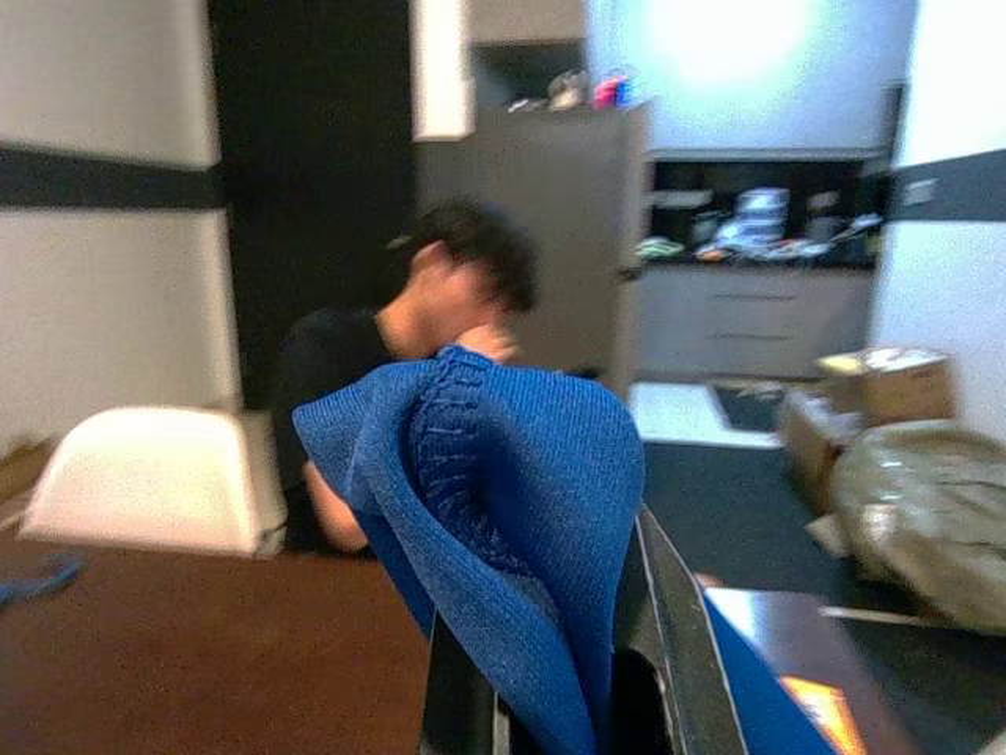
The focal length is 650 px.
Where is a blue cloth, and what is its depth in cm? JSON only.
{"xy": [491, 478], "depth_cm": 7.4}
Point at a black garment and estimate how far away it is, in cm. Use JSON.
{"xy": [354, 342], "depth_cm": 97.1}
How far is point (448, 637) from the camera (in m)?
0.071
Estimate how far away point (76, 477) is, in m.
0.929
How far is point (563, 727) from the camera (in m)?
0.063
